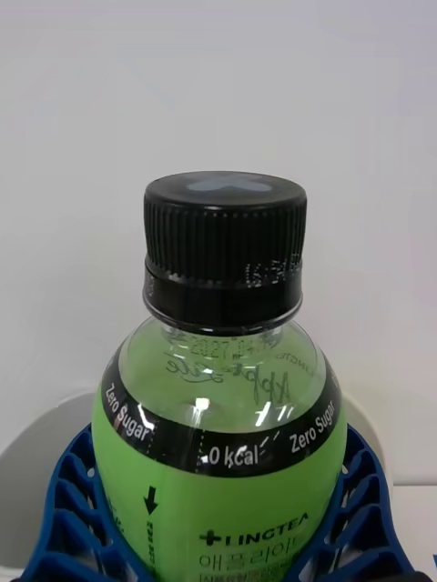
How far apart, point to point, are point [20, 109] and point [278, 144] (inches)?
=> 9.6 in
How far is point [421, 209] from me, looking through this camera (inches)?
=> 12.1 in
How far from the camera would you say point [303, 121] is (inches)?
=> 12.4 in
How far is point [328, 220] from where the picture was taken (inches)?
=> 12.5 in
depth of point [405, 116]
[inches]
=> 11.5 in
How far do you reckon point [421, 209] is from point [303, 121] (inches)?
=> 5.0 in
